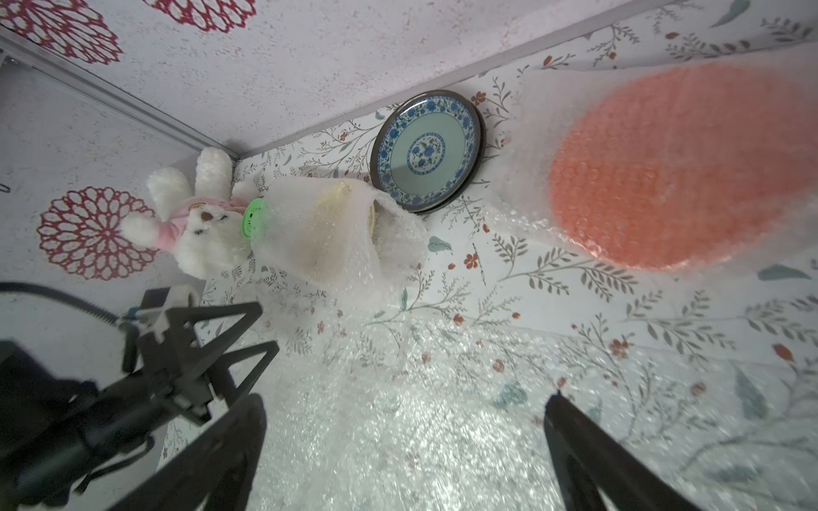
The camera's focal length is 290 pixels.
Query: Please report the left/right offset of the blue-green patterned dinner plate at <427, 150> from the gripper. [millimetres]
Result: 25 millimetres to the right, roughly.
